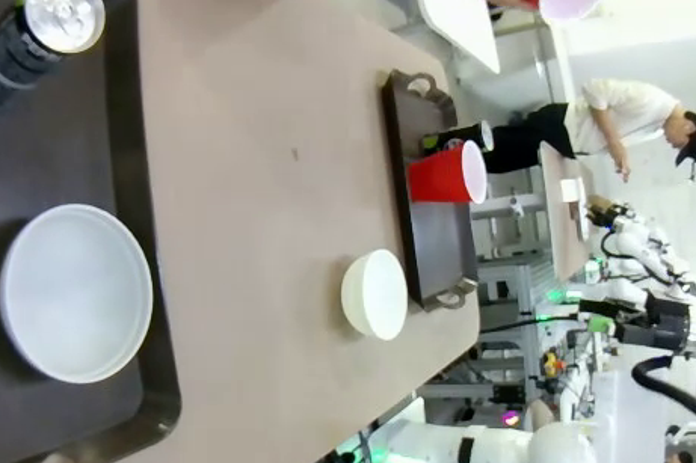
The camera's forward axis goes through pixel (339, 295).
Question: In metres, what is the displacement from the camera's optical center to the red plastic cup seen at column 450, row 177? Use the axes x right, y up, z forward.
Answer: 0.167, 0.179, 0.802

